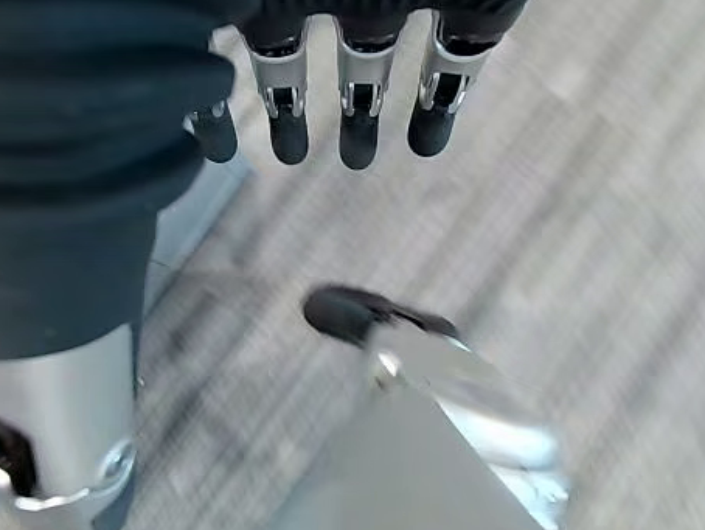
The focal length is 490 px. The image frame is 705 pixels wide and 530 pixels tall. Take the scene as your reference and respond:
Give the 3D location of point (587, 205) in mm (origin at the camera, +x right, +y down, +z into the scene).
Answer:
(271, -68, 593)

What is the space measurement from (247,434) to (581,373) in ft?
1.265

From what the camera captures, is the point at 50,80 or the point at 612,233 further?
the point at 612,233

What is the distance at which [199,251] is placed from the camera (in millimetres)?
594

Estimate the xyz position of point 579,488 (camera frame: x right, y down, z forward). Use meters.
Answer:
(0.250, 0.248, 0.556)

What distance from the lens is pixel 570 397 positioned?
567mm

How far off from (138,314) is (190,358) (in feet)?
1.781

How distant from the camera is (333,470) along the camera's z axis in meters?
0.145

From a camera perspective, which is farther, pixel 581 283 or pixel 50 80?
pixel 581 283

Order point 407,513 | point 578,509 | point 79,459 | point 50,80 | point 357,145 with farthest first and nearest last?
point 578,509 > point 357,145 > point 407,513 > point 79,459 > point 50,80

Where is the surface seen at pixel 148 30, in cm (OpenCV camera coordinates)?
(-2.1, -2.4, 5.0)

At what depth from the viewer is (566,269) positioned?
584mm

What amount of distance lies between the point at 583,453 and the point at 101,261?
616 millimetres

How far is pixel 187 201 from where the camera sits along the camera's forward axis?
52.3 centimetres

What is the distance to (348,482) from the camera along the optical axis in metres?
0.135

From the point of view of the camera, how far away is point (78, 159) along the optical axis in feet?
0.158

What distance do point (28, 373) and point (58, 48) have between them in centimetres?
3.8

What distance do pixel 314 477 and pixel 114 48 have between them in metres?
0.130

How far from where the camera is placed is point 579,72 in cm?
61.7

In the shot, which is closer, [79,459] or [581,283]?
[79,459]

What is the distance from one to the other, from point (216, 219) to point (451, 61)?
1.638ft

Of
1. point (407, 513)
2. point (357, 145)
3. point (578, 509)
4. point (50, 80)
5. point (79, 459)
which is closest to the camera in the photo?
point (50, 80)

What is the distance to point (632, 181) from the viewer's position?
0.595 metres
